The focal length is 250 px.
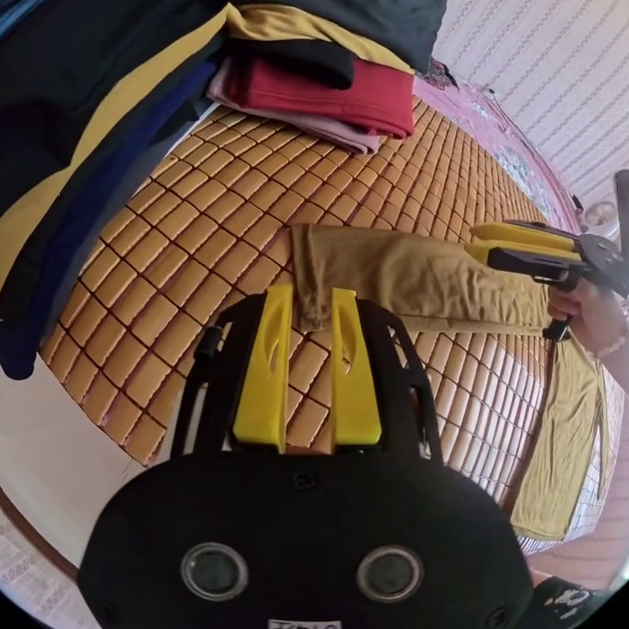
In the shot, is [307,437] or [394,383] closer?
[394,383]

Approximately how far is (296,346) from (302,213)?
0.409 feet

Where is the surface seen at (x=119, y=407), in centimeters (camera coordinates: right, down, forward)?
(-13.9, 7.1, 13.8)

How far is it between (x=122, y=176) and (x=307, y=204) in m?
0.170

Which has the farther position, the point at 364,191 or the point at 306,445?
the point at 364,191

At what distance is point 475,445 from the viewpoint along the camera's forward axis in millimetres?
216

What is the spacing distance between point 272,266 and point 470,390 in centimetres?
23.9

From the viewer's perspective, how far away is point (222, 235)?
193 mm

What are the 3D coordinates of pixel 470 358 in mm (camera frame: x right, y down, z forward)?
(171, 52, 240)

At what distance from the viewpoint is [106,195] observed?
12.9 cm

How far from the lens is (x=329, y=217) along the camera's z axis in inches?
8.99

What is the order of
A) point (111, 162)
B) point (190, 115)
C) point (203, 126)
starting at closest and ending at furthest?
point (111, 162), point (190, 115), point (203, 126)

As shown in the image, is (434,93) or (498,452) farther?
(434,93)

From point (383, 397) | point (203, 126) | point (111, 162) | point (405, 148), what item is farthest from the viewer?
point (405, 148)

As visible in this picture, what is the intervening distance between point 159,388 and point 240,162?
0.222m

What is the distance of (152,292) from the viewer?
0.539ft

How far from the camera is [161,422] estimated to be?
0.477 ft

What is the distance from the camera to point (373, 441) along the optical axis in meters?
0.063

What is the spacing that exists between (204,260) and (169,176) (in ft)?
0.342

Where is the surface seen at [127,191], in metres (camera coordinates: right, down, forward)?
(-0.158, -0.098, 0.153)

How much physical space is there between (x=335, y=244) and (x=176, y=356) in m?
0.165

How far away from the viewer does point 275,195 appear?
0.720ft

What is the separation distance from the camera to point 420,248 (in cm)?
25.4
